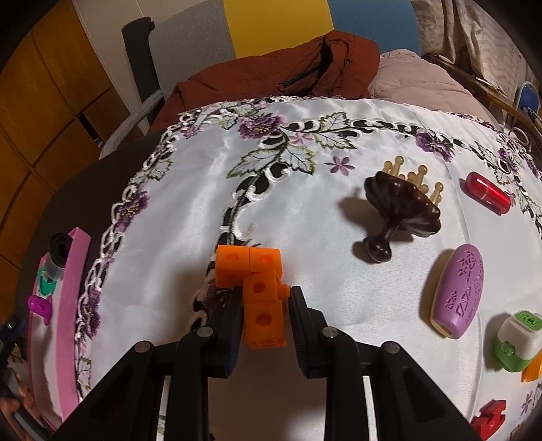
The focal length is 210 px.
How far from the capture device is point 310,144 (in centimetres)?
20.9

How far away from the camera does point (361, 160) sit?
18.5cm

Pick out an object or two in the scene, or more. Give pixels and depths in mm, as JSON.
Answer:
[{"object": "blocks", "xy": [258, 291], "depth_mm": 109}]

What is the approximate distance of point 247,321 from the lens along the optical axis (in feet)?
0.328

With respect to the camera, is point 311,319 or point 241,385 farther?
point 241,385

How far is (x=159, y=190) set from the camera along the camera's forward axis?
22.2 cm

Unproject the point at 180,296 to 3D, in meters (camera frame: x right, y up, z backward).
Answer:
(-0.070, -0.049, -0.153)

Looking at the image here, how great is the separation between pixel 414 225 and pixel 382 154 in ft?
0.382

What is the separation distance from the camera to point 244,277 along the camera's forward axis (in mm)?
114

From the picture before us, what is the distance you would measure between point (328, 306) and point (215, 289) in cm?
8.0

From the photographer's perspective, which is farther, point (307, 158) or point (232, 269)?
point (307, 158)

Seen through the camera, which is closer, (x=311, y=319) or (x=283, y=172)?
(x=311, y=319)

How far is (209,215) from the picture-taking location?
0.617 ft

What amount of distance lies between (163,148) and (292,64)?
427 mm

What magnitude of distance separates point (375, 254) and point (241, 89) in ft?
1.701

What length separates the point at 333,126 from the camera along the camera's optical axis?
0.223m

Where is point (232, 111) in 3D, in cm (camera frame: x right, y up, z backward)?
(-5.4, 20.4, -29.1)

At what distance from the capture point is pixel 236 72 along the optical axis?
18.81 inches
